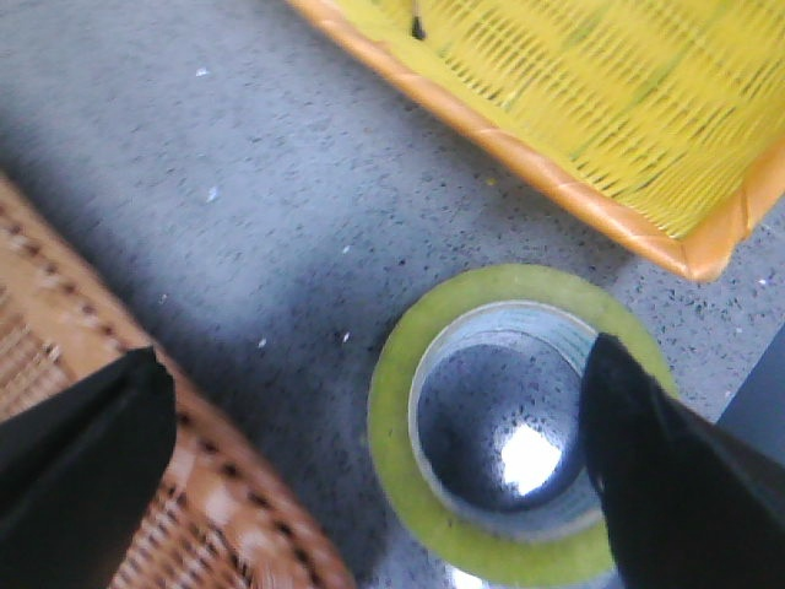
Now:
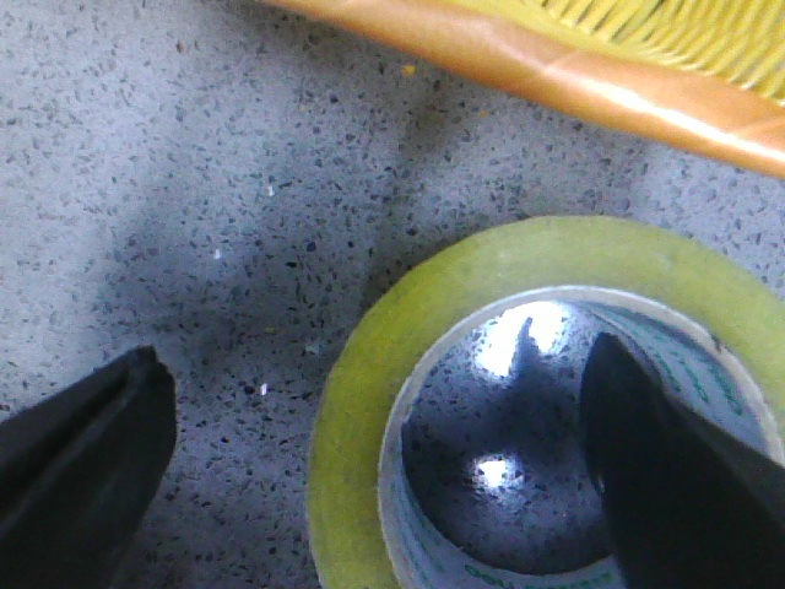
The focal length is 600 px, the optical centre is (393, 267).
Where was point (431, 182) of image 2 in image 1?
[485, 247]
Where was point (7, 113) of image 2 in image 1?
[253, 136]
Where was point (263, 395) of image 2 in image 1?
[344, 340]
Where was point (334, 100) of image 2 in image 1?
[443, 184]
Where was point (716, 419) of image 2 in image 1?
hidden
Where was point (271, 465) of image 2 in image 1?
[335, 384]
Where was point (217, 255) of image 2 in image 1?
[345, 250]
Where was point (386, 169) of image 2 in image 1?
[461, 232]
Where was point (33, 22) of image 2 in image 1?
[285, 93]
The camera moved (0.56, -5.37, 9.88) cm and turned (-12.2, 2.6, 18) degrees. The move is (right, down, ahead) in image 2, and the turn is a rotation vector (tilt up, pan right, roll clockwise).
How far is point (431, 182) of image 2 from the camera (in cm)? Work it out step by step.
Same point in image 1: (485, 247)
Lens distortion: small
Corrected for the turn = (485, 247) rotated by (12.2, -2.6, -18) degrees = (429, 94)
Parallax in y = 94 - 182 = -88 px
Pixels from centre = 94 - 267 = -173 px
Depth = (focal length · move down - pixels from centre · move ahead) / parallax = (600 · (-5.37) - (-173) · 9.88) / (-88) = (-3222 - (-1709.24)) / (-88) = -1512.76 / (-88) = 17.2 cm
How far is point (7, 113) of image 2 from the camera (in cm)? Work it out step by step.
Same point in image 1: (253, 136)
Lens distortion: small
Corrected for the turn = (253, 136) rotated by (12.2, -2.6, -18) degrees = (157, 53)
Parallax in x = 157 - 7 = 150 px
Pixels from centre = 157 - 393 = -236 px
Depth = (focal length · move right - pixels from centre · move ahead) / parallax = (600 · 0.56 - (-236) · 9.88) / 150 = (336 - (-2331.68)) / 150 = 2667.68 / 150 = 17.8 cm
